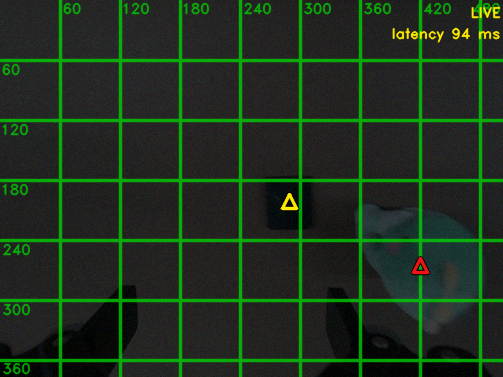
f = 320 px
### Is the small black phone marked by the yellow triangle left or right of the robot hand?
Right

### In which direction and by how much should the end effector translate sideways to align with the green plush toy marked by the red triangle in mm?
Right: 184 mm

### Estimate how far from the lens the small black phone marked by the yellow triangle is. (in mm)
~511 mm

